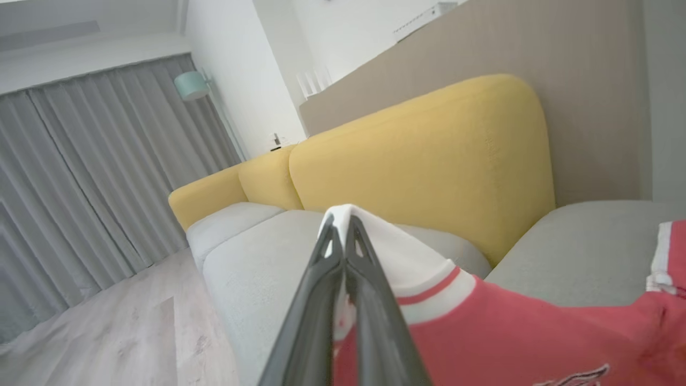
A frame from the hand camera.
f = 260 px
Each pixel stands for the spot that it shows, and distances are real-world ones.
The distance separating pixel [590, 220] and pixel [299, 128] is roughly 5.2 ft.
Pixel [477, 270] appears at a camera distance of 2.0 ft.
The camera sees pixel [169, 306] at a depth of 5.5 ft.
From where the picture was taken, pixel [400, 140] is about 2.4 ft away.
In this image, the depth of pixel [106, 247] is roughly 8.5 ft.
Looking through the camera, pixel [299, 128] is about 5.8 ft away.
The camera is separated from pixel [590, 220] by 1.6 ft.
